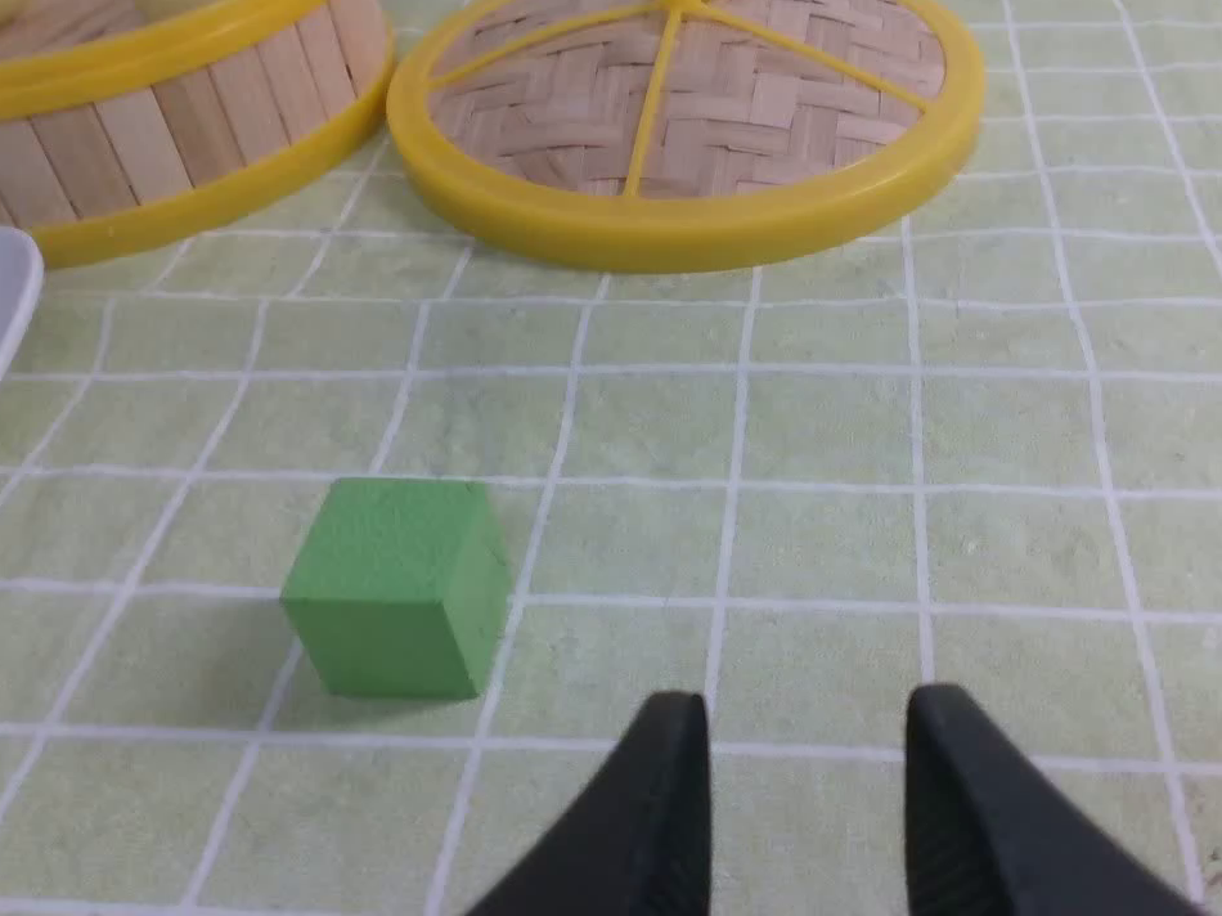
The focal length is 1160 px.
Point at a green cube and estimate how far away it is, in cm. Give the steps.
Pixel: (398, 583)
Edge pixels: (285, 585), (508, 592)
Apparent size = √((508 − 285)² + (592 − 585)²) = 223 px
Real size ≈ 5.0 cm
Depth = focal length × real size ÷ apparent size = 1160 × 5.0 ÷ 223 = 26.0 cm
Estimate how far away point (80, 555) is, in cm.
29.9
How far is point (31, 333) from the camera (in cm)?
36.7
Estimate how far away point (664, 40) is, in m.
0.420
